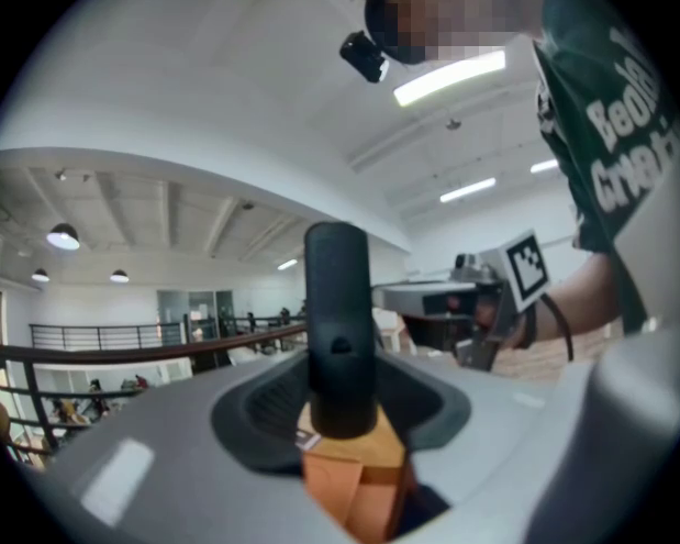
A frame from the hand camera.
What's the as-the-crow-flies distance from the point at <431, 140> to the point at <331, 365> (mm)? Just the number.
3607
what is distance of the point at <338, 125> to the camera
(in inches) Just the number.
80.8
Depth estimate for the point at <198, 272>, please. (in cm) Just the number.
501.4
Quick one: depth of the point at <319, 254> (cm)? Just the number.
10.5
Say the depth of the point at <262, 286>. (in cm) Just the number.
618.8
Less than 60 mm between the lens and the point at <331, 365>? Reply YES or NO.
NO
